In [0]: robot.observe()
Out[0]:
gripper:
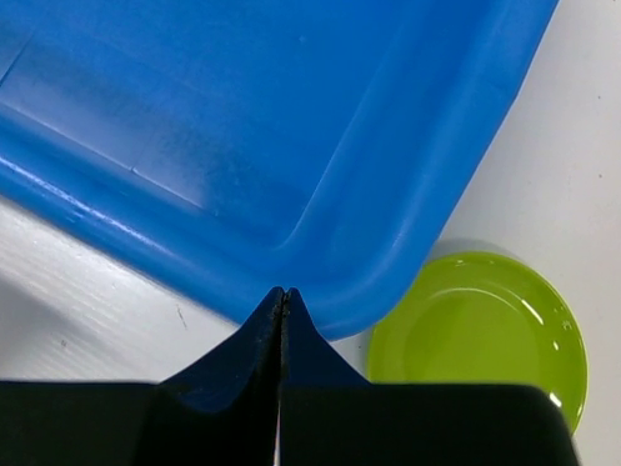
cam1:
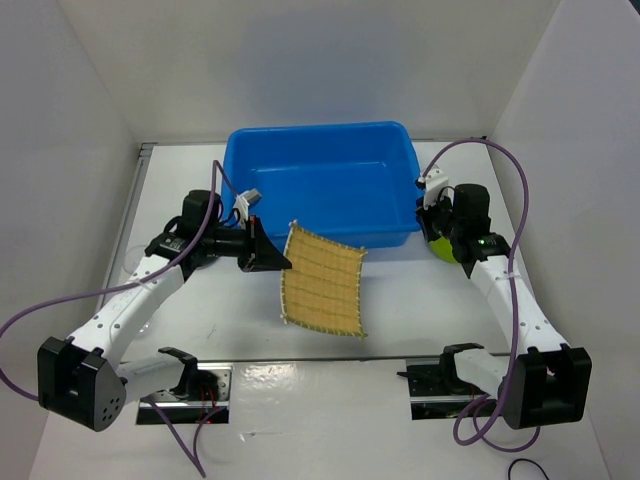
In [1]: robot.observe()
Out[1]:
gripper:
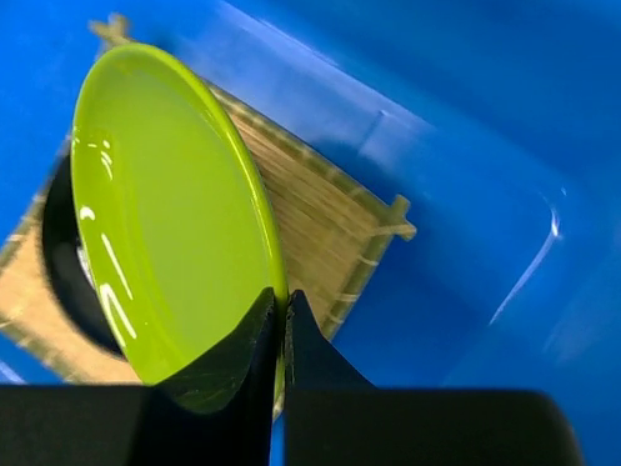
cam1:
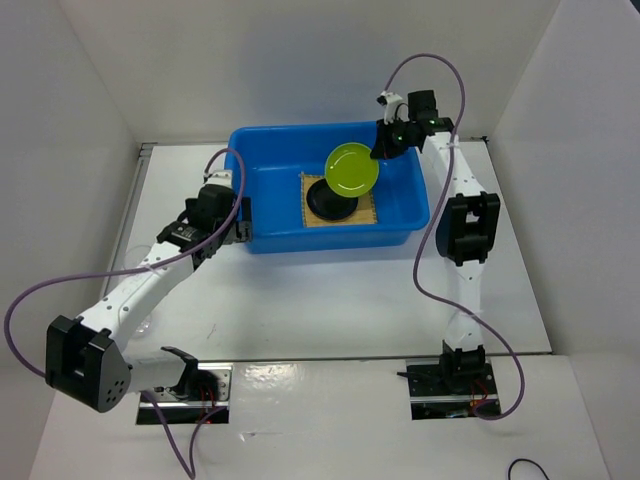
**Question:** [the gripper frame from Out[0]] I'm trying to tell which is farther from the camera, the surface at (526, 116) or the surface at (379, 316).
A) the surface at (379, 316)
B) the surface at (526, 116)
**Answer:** B

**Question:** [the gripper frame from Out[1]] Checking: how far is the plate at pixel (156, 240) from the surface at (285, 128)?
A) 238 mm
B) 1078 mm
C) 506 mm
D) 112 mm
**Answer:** D

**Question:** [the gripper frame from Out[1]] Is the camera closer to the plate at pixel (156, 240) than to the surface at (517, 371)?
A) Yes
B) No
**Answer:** A

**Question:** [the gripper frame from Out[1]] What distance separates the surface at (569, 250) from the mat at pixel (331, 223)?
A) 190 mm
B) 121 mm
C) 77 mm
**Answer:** B

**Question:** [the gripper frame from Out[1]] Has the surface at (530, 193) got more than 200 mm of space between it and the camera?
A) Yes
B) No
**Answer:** A

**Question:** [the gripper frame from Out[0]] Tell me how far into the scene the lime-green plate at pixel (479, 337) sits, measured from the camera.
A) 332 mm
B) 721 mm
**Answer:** A

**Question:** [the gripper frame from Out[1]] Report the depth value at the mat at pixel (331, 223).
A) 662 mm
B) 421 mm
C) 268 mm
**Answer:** C

